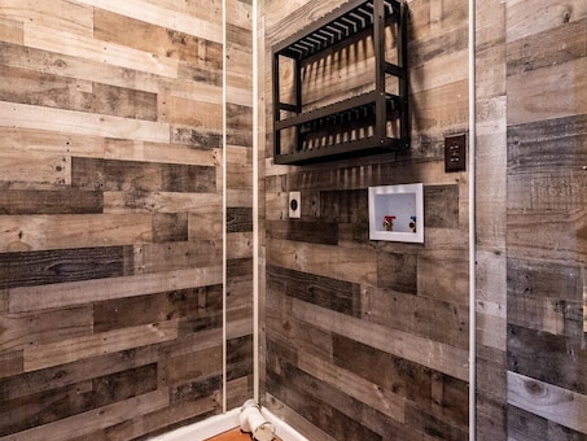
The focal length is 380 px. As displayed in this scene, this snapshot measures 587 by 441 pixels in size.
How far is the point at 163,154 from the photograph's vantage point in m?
1.81

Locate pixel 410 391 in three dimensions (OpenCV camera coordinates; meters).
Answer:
(0.42, 0.61, 1.39)

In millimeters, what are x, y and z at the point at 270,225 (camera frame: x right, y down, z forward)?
(-123, 21, 2035)

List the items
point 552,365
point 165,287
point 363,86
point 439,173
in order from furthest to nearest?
point 165,287 > point 363,86 > point 439,173 > point 552,365

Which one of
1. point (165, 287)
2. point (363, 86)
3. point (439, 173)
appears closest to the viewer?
point (439, 173)

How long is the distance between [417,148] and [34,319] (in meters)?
1.62

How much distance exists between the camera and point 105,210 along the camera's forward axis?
5.53ft

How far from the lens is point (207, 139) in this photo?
76.4 inches

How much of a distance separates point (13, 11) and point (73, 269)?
1040 mm

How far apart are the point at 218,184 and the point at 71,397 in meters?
1.12

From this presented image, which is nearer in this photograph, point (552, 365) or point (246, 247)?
point (552, 365)

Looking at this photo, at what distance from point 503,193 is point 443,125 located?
0.98 feet

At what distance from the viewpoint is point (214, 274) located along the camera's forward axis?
6.52ft

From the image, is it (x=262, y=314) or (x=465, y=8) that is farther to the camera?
(x=262, y=314)

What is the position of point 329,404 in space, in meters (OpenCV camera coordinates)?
(0.16, 0.81, 1.73)

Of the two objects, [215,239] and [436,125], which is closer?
[436,125]

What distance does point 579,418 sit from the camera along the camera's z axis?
985 millimetres

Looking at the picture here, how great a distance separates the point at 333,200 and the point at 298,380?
91cm

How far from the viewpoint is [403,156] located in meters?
1.37

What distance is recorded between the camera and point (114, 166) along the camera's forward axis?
170 cm

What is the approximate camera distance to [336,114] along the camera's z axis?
1520mm

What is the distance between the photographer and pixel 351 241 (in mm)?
1582

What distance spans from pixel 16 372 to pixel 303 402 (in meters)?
1.21
